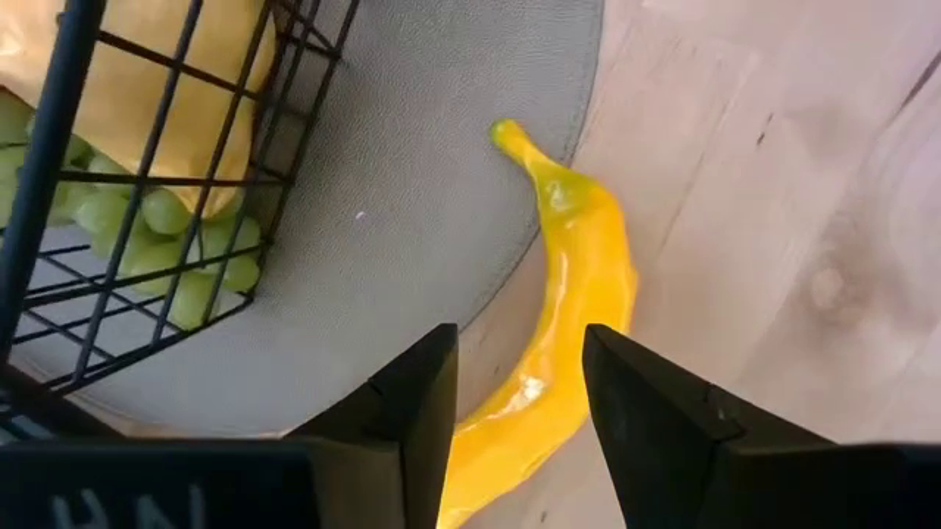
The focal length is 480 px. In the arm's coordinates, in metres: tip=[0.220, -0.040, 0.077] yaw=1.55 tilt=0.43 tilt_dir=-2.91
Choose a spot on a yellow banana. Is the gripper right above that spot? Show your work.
Yellow banana: at (566, 279)
Spot straight below the gripper: (524, 331)
Gap right in the image ≈ 0.015 m
Gap up in the image ≈ 0.019 m
Image right, in the arm's axes = (cos(yaw), sin(yaw)) = (cos(1.55), sin(1.55)) = (0.021, 1.000)
Image up, in the arm's axes = (-sin(yaw), cos(yaw)) = (-1.000, 0.021)
Move = gap right × image right + gap up × image up = 0.015 × (0.021, 1.000) + 0.019 × (-1.000, 0.021) = (-0.019, 0.015) m
New position = tip + move = (0.220, -0.040) + (-0.019, 0.015) = (0.201, -0.025) m
Distance to move = √((-0.019)² + 0.015²) = 0.024 m
Lined up (within 0.02 m)? 0.024 ≥ 0.02, so no
